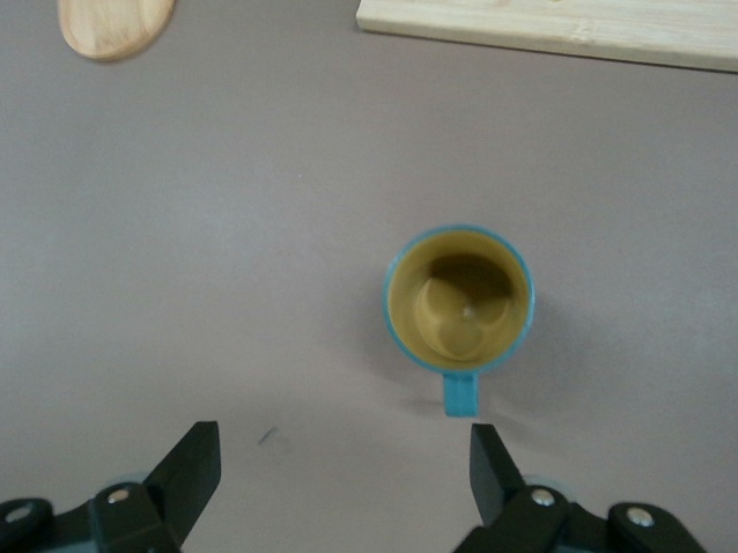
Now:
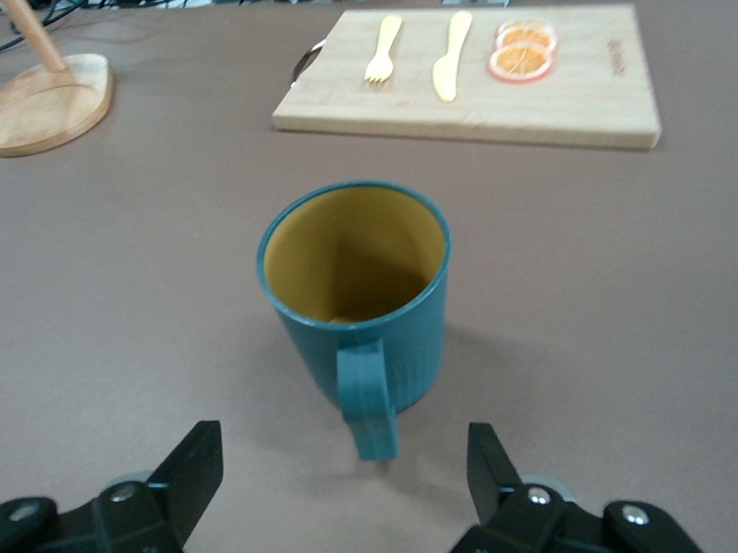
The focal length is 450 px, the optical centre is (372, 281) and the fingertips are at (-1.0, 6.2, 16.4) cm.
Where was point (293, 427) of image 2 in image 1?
[398, 364]
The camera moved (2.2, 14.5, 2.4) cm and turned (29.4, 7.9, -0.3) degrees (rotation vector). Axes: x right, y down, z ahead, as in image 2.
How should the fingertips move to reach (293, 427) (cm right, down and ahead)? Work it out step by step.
Match in image 1: (398, 364)
Lens distortion: small
Corrected for the turn = (398, 364) rotated by (-29.4, -7.9, 0.3) degrees = (332, 657)
Parallax in y = 657 - 427 = 230 px
Pixels from centre = 657 - 281 = 376 px
Depth = (focal length · move down - pixels from centre · move ahead) / parallax = (450 · 14.5 - 376 · 2.4) / 230 = (6525 - 902.4) / 230 = 5622.6 / 230 = 24.4 cm
Right of the camera = (x - centre x) · depth / focal length = (293 - 372) · 24.4 / 450 = -4.3 cm
Down from the camera = (y - centre y) · depth / focal length = (427 - 281) · 24.4 / 450 = 7.9 cm
Offset = (right, down, depth) - fingertips = (-4.3, 7.9, 24.4) - (-1.0, 6.2, 16.4) = (-3.3, 1.7, 8.0) cm
Would the fingertips close on that exact spot? no
